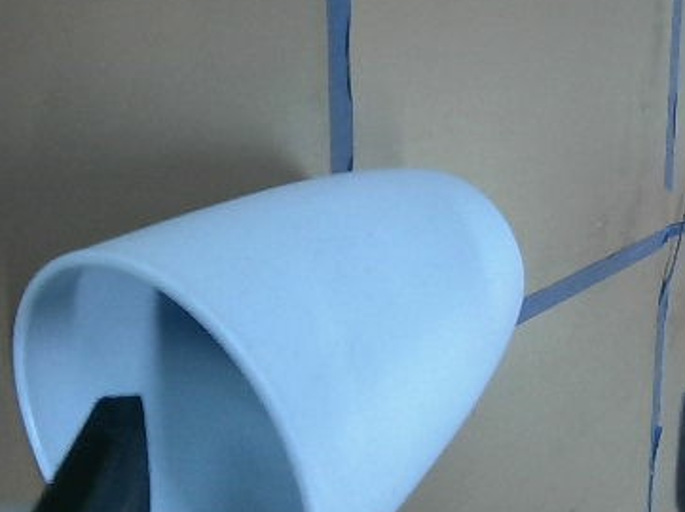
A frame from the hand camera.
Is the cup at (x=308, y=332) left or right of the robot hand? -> Left
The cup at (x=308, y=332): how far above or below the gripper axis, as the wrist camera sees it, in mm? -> 13 millimetres up
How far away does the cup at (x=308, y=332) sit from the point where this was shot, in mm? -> 161 millimetres
